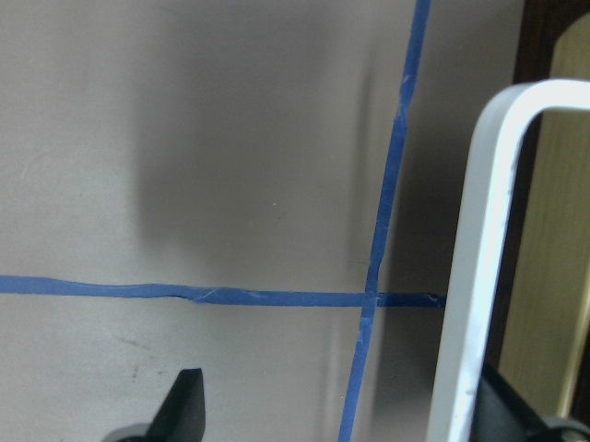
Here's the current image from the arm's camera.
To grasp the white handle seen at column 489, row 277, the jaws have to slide right.
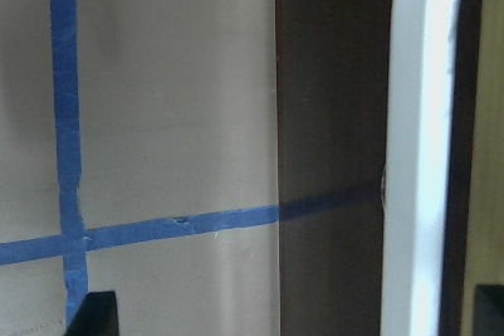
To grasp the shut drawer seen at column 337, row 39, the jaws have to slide right.
